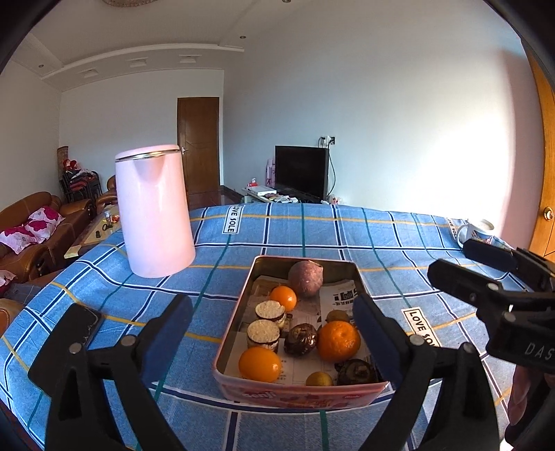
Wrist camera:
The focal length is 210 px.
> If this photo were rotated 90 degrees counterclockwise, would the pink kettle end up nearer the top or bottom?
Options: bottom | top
bottom
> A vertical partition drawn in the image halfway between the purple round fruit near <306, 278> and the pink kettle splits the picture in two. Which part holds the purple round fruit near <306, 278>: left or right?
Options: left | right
right
